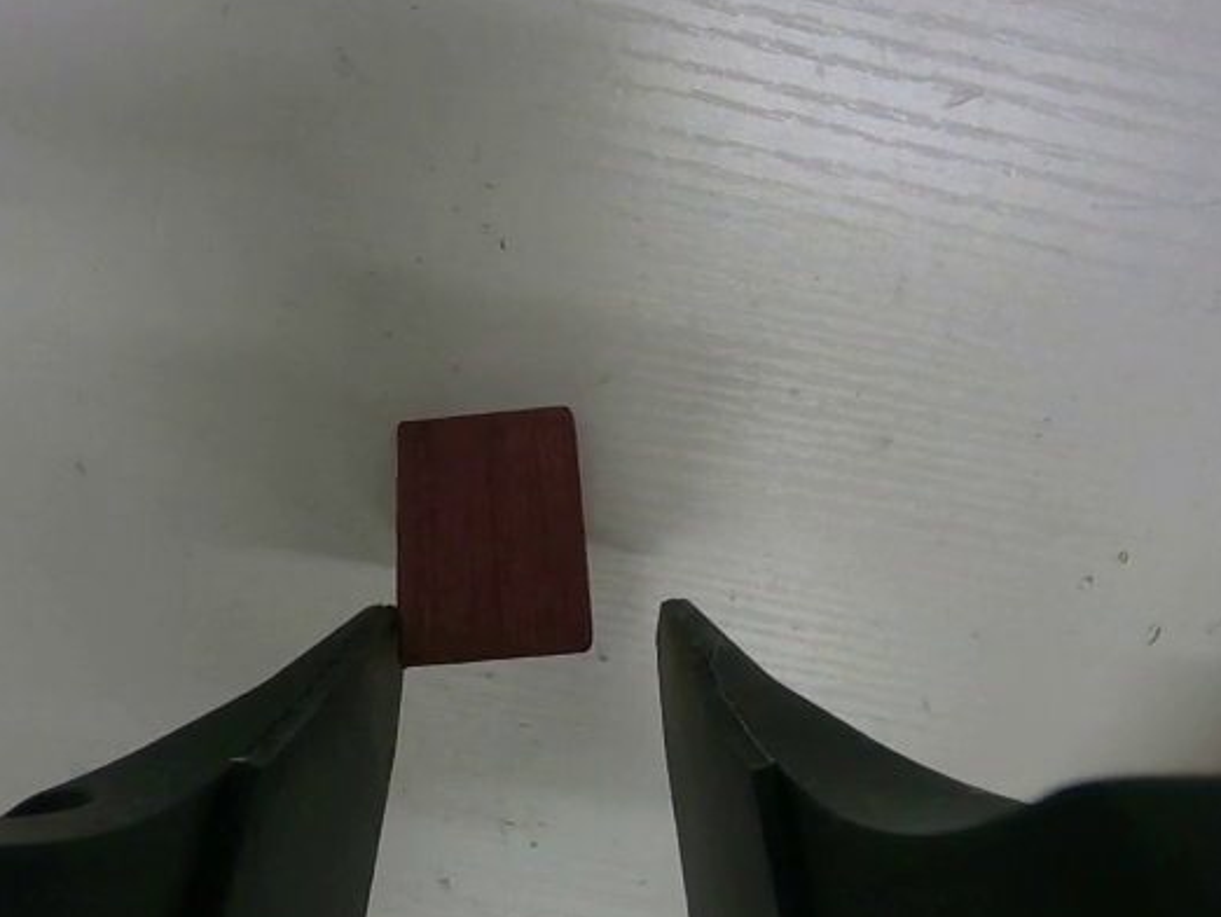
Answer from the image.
The reddish-brown block is approximately 1.1 inches in width.
The distance from the camera to the reddish-brown block comes out to 5.7 inches.
